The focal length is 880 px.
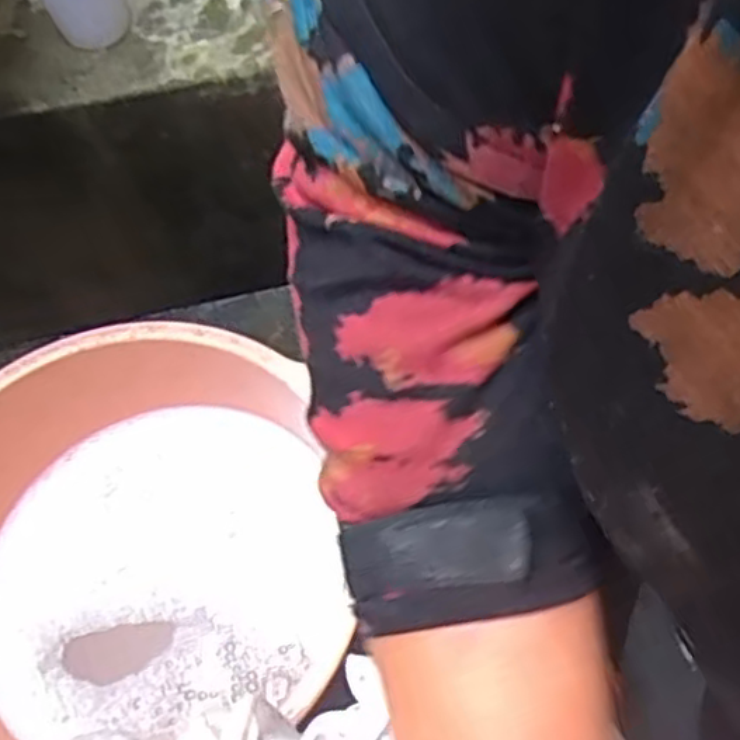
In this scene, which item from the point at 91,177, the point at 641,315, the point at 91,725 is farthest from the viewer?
the point at 91,177

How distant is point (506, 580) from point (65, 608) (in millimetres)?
628

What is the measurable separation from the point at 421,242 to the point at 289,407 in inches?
21.83

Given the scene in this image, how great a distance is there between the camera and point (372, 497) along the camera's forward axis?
26.6 cm

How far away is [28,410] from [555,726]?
614 mm

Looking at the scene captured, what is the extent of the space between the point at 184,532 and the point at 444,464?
575mm

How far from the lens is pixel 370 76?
0.244 metres

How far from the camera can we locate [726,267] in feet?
0.537

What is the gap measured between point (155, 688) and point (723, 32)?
71.5cm

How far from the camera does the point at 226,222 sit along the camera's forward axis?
2.990ft

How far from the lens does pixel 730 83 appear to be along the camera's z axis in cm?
14.6

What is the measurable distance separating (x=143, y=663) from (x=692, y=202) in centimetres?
69.4

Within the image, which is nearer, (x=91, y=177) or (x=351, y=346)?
(x=351, y=346)

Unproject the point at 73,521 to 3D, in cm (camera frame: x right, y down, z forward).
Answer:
(-25.4, 13.6, 82.3)

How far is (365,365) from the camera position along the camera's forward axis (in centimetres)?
26.9

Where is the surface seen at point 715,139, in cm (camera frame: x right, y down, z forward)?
(6.3, -4.2, 15.3)

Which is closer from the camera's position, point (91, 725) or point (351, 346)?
point (351, 346)

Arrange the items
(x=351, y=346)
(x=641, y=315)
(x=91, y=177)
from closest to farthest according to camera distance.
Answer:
1. (x=641, y=315)
2. (x=351, y=346)
3. (x=91, y=177)

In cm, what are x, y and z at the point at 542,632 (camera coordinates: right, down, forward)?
(5.1, 7.7, 24.9)

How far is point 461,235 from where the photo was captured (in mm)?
254

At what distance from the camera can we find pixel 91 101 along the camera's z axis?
0.786 m

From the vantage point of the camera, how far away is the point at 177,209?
2.937 feet
